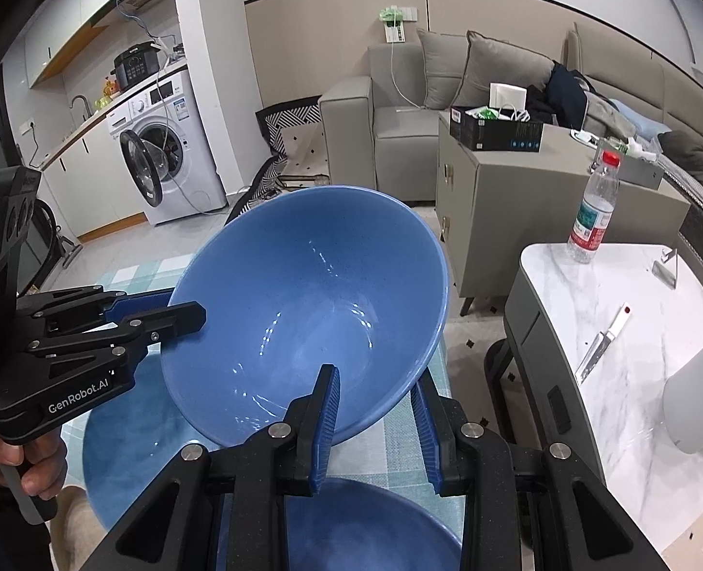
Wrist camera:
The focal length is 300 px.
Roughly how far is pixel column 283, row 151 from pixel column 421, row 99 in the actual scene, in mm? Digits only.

947

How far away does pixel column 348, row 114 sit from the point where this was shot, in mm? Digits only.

950

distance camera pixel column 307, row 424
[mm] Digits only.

81

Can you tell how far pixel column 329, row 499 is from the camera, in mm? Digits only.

139

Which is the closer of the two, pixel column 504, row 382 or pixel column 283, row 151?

pixel column 504, row 382

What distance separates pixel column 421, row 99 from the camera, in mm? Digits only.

1363

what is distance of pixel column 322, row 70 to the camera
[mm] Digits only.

1418

